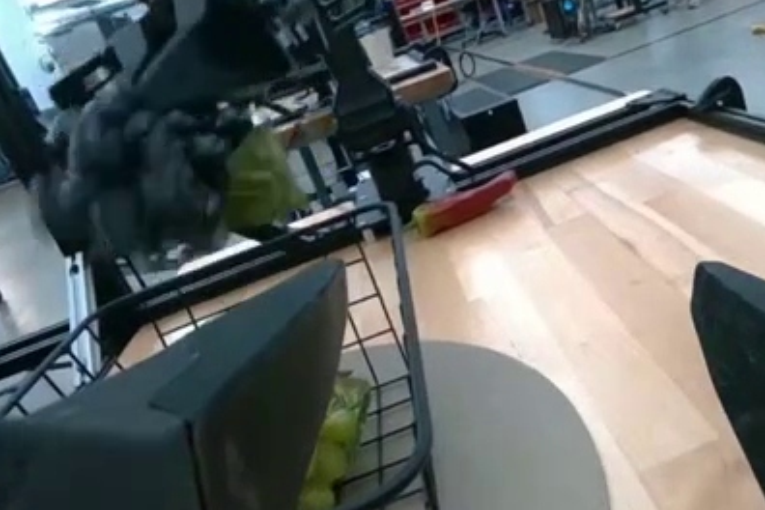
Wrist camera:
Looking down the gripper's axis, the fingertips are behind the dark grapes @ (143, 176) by 131 mm.
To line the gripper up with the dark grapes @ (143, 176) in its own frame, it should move 139 mm to the left and 27 mm down.
